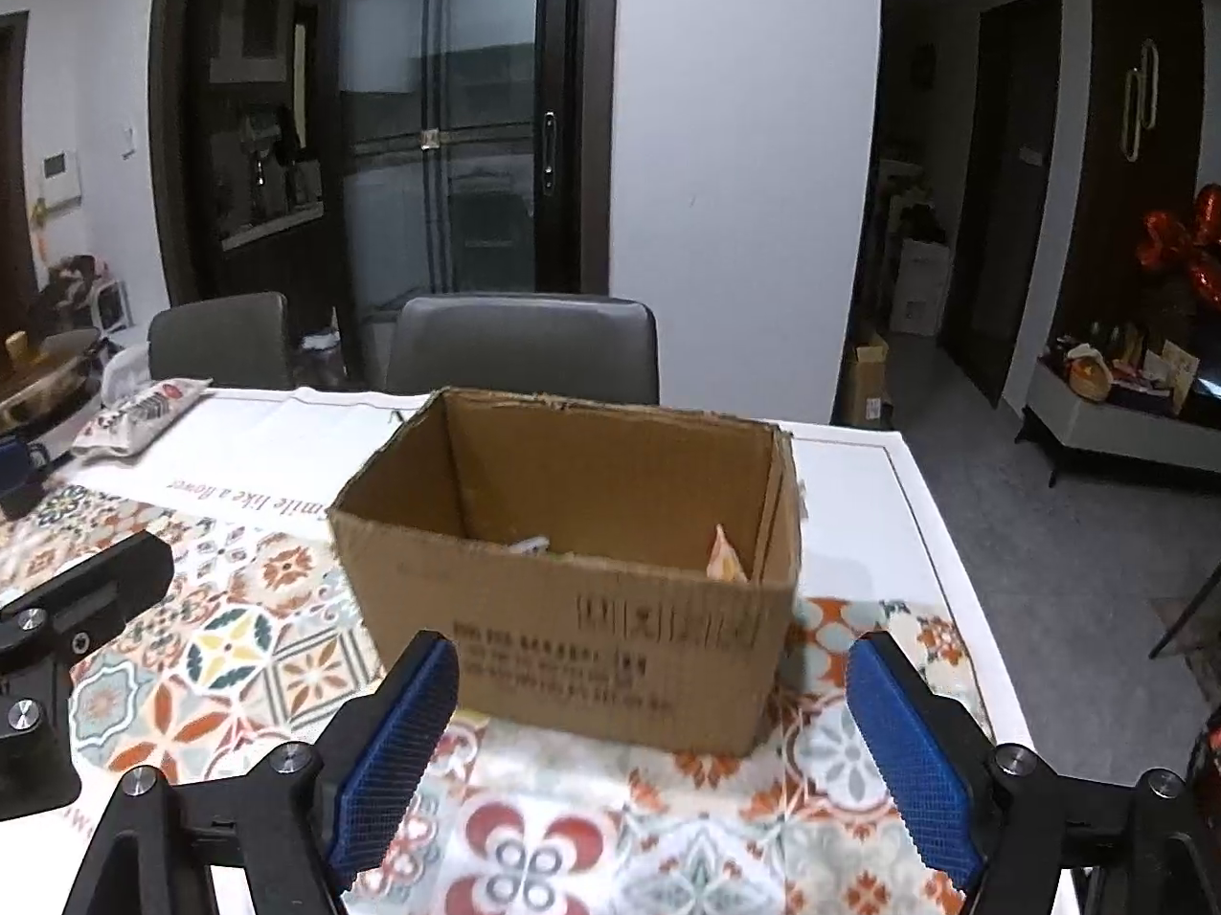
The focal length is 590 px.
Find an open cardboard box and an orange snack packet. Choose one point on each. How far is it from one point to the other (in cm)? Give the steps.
Open cardboard box: pixel (586, 590), depth ~ 25.2 cm
Orange snack packet: pixel (726, 558), depth ~ 37.8 cm
Difference across the image ~ 7.6 cm
Depth difference = 37.8 - 25.2 = 12.6 cm
Straight-line distance = sqrt(difference across the image**2 + depth difference**2) = sqrt(7.6**2 + 12.6**2) = 14.7 cm
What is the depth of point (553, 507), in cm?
41.4
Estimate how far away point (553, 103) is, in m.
1.222
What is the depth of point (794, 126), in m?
1.131
